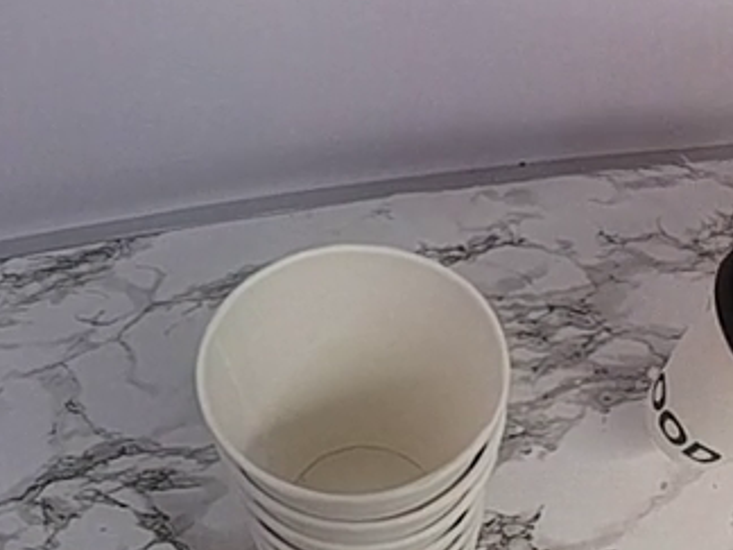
(1) Checking: how far is the surface at 467,544 from my camera right now?
a) 423mm b) 265mm
Solution: b) 265mm
(2) Estimate how far from the lens the surface at 75,465 is.
a) 255mm b) 92mm c) 423mm d) 153mm
Solution: c) 423mm
(3) Who's farther from the camera here, the surface at 553,75 or the surface at 91,494?
a) the surface at 91,494 b) the surface at 553,75
Solution: b) the surface at 553,75
(4) Of the two, the surface at 467,50 and the surface at 372,322, which one is farther back?
a) the surface at 467,50 b) the surface at 372,322
Solution: a) the surface at 467,50
